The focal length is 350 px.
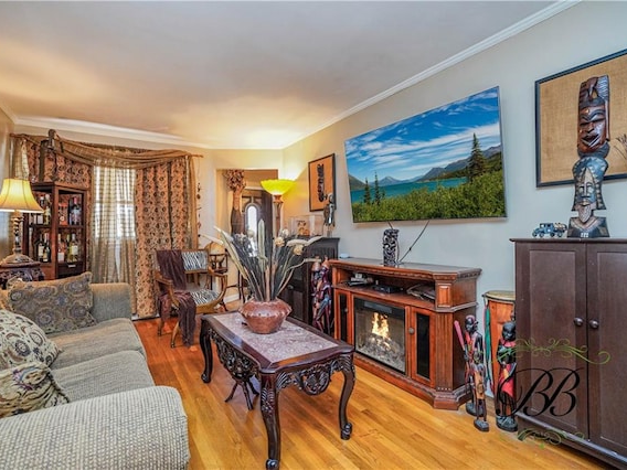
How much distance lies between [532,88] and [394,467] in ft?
7.93

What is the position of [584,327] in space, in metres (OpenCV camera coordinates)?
(1.35, 0.46, 1.76)

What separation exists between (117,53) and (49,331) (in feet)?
6.80

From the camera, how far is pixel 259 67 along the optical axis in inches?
111

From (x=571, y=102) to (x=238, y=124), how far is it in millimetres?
3359

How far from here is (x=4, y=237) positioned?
11.8ft

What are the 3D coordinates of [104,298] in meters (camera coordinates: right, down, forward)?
(-1.69, 0.51, 2.76)

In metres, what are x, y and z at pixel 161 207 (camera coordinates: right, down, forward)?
(-2.12, -0.38, 4.78)

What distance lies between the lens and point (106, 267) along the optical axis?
14.5 ft

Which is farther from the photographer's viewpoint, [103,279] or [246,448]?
[103,279]

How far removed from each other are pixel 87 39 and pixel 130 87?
31.8 inches

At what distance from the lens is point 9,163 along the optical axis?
12.4ft

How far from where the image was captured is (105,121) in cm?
413

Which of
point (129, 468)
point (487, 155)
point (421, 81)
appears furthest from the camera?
point (421, 81)

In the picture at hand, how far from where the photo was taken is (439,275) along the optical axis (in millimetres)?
2386

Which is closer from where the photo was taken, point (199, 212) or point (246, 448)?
point (246, 448)

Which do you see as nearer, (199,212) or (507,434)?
(507,434)

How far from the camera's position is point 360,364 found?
3059 mm

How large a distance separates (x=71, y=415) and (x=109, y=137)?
4.43m

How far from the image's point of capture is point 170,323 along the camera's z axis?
449cm

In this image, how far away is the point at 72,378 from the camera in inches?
66.7

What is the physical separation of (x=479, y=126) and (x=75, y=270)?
14.3 feet

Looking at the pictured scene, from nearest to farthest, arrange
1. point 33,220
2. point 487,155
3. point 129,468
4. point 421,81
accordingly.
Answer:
1. point 129,468
2. point 487,155
3. point 421,81
4. point 33,220
